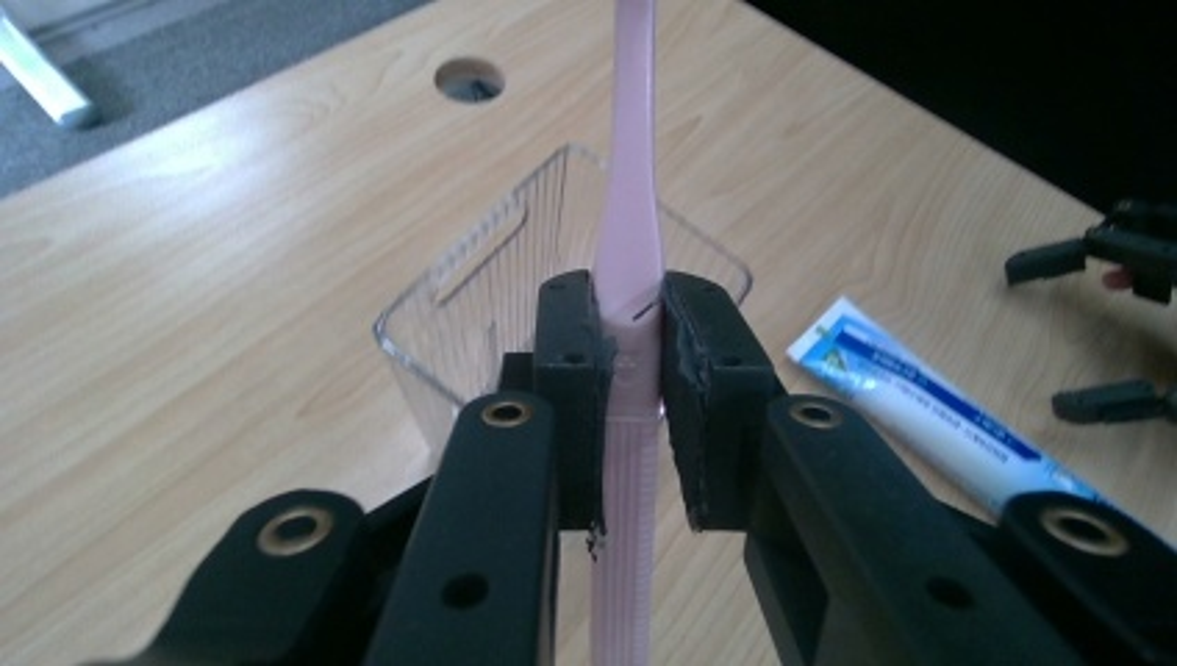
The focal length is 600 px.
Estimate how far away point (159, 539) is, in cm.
25.0
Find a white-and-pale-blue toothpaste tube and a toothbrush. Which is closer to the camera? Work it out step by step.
White-and-pale-blue toothpaste tube: at (845, 351), depth ≈ 32.8 cm
Toothbrush: at (625, 267), depth ≈ 10.6 cm
Depths: 10.6 < 32.8
Closer to the camera: toothbrush
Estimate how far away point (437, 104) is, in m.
0.402
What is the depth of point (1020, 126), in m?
0.601
